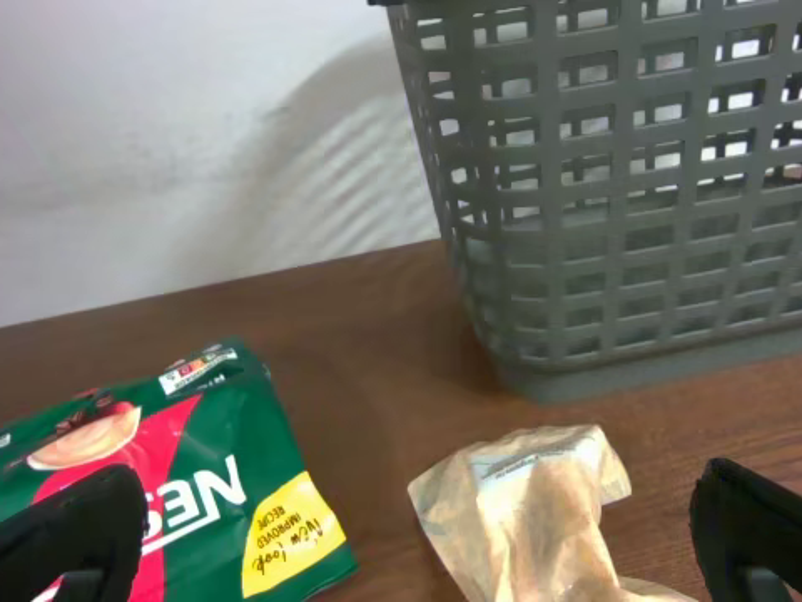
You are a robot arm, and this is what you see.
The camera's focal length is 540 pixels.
Relative to the jaws, the side-to-side position of the green packet seen at (243,540) is 9.2 centimeters to the left.
Measured at the fingertips, my distance to the beige packet seen at (510,499) is 16.8 centimeters.
Measured along the approach axis, the fingertips are short of the green packet seen at (243,540) by 11.4 centimeters.
